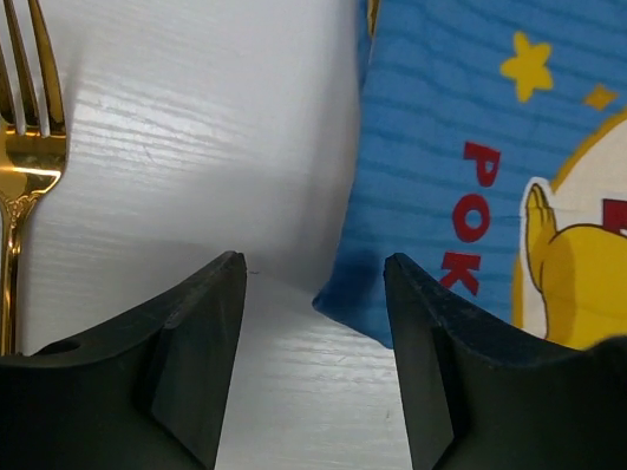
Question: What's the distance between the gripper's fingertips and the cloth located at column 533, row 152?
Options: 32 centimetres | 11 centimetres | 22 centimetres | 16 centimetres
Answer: 11 centimetres

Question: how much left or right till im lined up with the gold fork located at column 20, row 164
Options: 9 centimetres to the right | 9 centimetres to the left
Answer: 9 centimetres to the left

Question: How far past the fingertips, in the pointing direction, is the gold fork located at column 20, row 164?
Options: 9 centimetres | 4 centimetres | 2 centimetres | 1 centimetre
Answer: 2 centimetres

